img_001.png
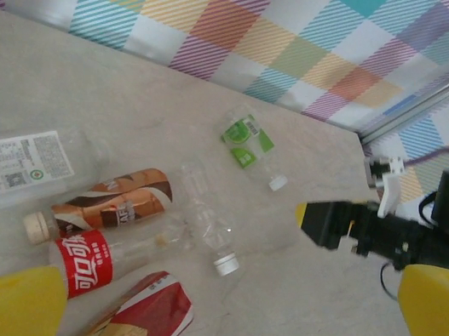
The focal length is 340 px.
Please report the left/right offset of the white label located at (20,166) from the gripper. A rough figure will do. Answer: 219 mm left.
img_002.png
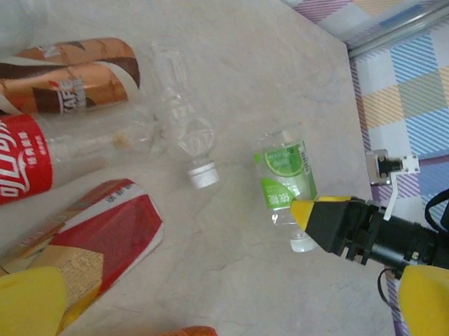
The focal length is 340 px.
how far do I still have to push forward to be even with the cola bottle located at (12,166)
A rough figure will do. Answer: 128 mm.
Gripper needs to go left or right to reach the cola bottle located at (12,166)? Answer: Left.
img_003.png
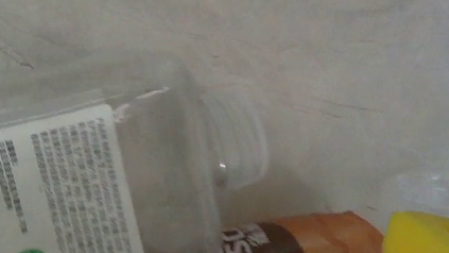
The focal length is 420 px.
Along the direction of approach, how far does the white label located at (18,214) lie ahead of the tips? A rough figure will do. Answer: 31 mm.
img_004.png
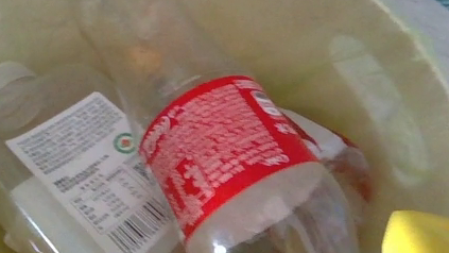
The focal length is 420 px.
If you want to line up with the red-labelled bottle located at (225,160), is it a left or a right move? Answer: Right.
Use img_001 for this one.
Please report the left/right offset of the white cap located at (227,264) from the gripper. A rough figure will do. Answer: 2 mm left.
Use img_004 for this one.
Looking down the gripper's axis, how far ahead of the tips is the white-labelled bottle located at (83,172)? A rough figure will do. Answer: 93 mm.
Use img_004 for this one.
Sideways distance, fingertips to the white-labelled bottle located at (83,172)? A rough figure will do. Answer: 43 mm left.
